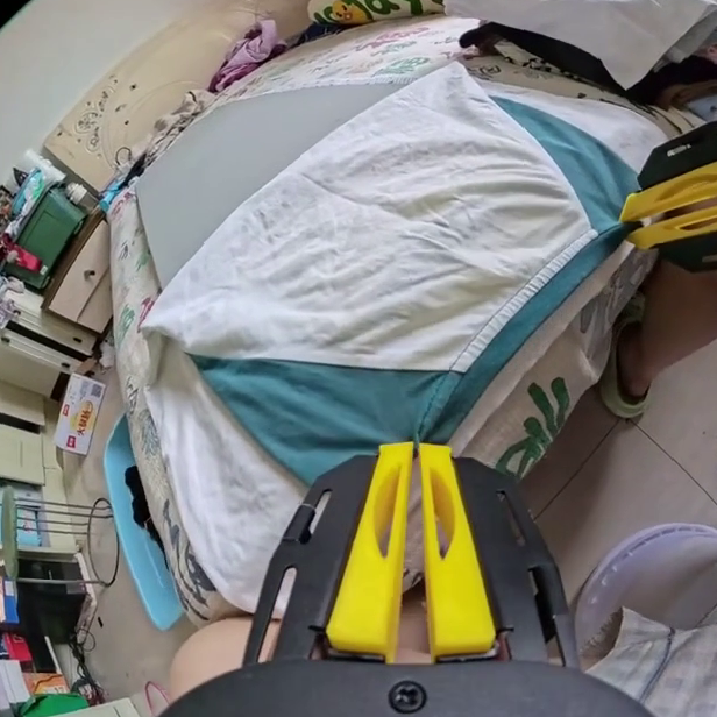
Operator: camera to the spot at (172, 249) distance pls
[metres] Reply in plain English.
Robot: Measured from the camera, the spot at (172, 249) is 0.506 metres away.
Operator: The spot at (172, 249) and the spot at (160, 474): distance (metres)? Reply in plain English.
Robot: Measured in 3D, the distance from the spot at (172, 249) to the spot at (160, 474) is 0.370 metres.
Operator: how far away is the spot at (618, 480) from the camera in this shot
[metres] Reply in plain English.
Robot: The spot at (618, 480) sits 0.589 metres from the camera.
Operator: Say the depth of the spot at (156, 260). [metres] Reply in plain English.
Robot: The distance from the camera to the spot at (156, 260) comes out to 0.531 metres.
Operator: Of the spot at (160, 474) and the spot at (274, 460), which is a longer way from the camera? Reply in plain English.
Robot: Of the spot at (160, 474) and the spot at (274, 460), the more distant from the viewpoint is the spot at (160, 474).
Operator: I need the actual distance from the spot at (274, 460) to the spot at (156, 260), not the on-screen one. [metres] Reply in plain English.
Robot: The distance separating the spot at (274, 460) and the spot at (156, 260) is roughly 0.494 metres.
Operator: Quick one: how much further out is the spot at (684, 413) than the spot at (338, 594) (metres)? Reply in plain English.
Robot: Measured from the camera, the spot at (684, 413) sits behind the spot at (338, 594) by 0.507 metres.
